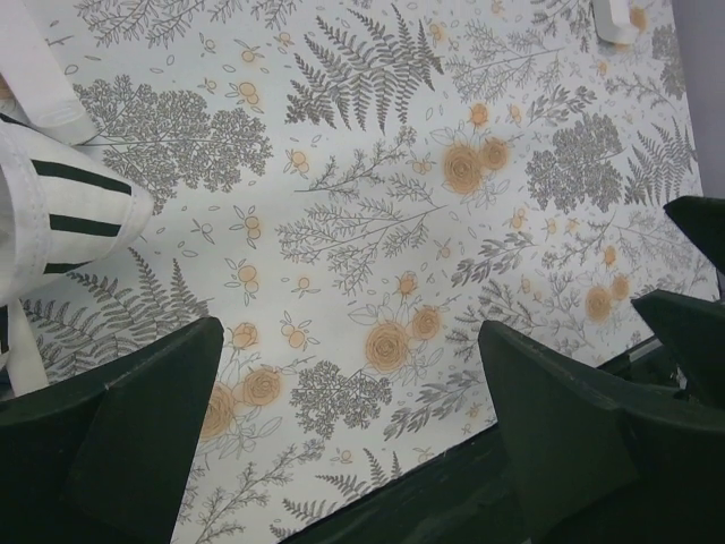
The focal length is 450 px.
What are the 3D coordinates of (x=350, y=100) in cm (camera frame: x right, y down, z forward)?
(-0.2, -14.0, 35.2)

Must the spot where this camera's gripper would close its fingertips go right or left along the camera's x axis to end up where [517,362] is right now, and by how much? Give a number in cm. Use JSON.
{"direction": "right", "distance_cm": 4.5}

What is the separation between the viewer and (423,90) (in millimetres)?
381

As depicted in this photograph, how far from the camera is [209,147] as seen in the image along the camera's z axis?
1.006 feet

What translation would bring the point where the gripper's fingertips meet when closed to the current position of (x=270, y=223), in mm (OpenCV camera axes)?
(-60, -56, 175)

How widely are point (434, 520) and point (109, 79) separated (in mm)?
419

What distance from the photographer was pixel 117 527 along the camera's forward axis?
8.6 cm

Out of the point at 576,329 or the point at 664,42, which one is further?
the point at 664,42

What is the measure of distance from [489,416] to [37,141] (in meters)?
0.391

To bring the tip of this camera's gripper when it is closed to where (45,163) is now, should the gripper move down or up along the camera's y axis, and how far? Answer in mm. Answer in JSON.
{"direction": "up", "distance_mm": 55}

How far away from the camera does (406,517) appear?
371mm

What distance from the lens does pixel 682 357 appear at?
0.613 ft

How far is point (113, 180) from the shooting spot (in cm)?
17.0

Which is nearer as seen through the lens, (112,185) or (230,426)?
(112,185)

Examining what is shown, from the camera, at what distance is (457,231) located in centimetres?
39.6

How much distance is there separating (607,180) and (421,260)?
0.260m

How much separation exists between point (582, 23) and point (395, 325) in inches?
15.24

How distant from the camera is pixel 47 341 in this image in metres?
0.266

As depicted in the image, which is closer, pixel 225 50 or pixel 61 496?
pixel 61 496

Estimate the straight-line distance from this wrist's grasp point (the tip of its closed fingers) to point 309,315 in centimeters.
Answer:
19.1

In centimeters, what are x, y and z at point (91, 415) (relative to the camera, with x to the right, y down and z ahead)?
(-4.6, 2.4, 7.7)

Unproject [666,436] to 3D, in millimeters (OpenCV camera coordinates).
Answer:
(44, 23, 62)

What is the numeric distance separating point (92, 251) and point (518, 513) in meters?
0.435

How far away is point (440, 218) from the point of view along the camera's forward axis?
1.272 feet

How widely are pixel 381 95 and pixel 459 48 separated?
99 mm

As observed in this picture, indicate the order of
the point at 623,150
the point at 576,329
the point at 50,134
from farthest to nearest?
1. the point at 623,150
2. the point at 576,329
3. the point at 50,134

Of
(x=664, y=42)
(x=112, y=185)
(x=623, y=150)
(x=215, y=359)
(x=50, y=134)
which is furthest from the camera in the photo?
(x=664, y=42)
